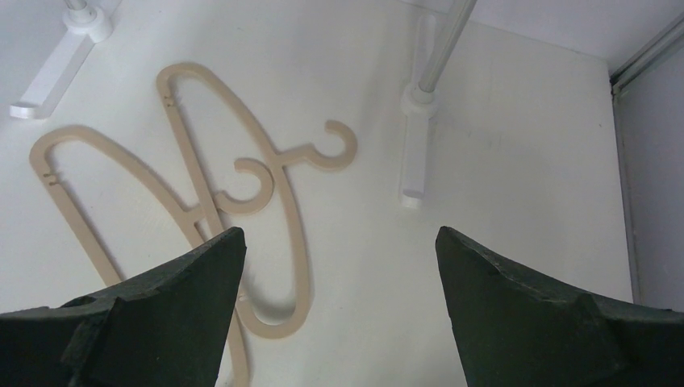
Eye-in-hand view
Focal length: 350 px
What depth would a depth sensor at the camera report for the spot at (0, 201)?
0.415 metres
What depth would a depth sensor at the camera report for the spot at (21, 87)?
0.479 metres
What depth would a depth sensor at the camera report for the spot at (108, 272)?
0.395 metres
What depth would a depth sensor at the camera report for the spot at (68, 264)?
0.396 metres
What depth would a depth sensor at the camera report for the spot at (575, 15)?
0.594 metres
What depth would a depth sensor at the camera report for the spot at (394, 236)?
0.457 metres
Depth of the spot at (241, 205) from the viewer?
0.448 metres
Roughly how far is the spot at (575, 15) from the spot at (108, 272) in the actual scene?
0.804 metres
